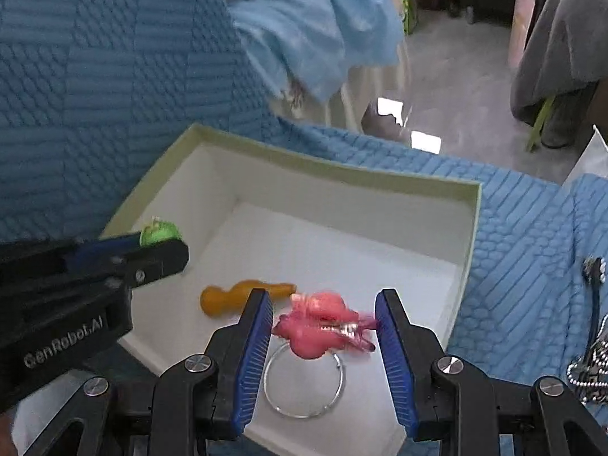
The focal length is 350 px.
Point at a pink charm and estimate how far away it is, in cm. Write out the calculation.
Pixel: (320, 322)
Edges: (322, 291), (327, 351)
Span in pixels = √((327 − 322)² + (351 − 291)²) = 60 px
Real span ≈ 2.0 cm
Depth = focal length × real span ÷ span in pixels = 350 × 2.0 ÷ 60 = 11.7 cm
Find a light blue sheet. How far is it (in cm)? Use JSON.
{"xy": [332, 19], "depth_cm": 47.9}
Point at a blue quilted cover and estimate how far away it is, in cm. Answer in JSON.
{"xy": [151, 47], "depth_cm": 24.5}
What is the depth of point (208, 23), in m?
0.28
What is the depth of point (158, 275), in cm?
14.7
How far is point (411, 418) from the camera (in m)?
0.07
